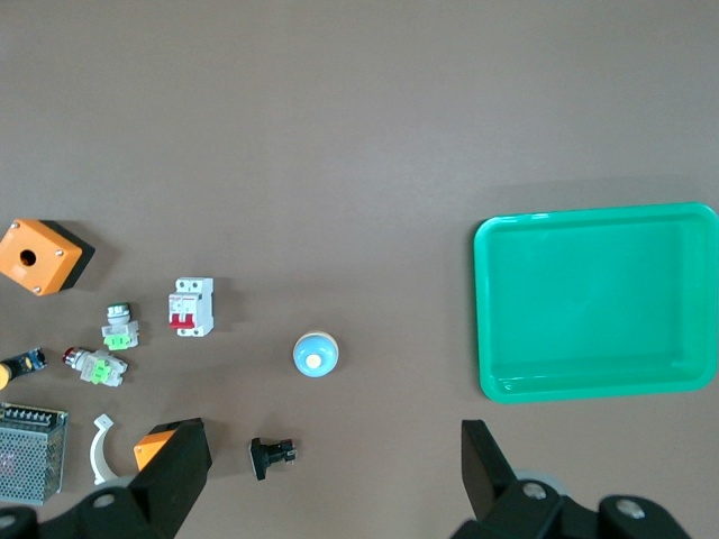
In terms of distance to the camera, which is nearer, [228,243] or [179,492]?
[179,492]

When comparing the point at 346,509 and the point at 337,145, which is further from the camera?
the point at 346,509

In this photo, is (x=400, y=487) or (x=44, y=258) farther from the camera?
(x=400, y=487)

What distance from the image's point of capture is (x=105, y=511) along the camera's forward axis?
99mm

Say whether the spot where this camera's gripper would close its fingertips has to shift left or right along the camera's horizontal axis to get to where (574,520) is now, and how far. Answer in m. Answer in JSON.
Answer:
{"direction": "right", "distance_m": 0.060}

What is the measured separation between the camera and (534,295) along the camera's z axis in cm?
62.1

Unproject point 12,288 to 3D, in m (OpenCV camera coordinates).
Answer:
(-0.506, 0.024, 0.624)

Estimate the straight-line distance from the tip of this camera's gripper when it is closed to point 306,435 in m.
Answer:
0.52

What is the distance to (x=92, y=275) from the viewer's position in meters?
0.62

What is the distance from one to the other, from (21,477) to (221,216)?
1.546 feet

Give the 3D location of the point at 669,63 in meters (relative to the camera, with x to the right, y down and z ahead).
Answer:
(0.418, -0.283, 0.587)

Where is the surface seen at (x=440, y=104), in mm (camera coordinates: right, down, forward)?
(108, -228, 594)

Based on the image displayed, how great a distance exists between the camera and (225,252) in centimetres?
61.8

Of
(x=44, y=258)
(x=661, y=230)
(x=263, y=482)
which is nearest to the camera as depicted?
(x=44, y=258)

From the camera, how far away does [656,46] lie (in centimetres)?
58.4

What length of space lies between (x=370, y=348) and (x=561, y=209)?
13.20 inches

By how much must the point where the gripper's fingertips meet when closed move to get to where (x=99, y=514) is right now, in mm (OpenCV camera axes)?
(-49, -4, -66)

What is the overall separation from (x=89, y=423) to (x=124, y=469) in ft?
0.29

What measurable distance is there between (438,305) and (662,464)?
420 millimetres

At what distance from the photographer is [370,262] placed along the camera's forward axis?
24.36 inches

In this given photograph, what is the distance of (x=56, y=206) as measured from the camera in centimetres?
61.2

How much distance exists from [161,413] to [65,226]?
1.000 feet

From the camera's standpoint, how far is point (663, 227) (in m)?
0.61

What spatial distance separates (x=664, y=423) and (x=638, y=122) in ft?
1.45

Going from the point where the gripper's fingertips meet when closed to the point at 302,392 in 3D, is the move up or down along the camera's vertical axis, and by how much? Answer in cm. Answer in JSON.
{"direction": "down", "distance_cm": 11.9}

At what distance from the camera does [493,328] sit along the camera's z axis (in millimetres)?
627

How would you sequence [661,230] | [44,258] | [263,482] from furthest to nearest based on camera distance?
[263,482]
[661,230]
[44,258]
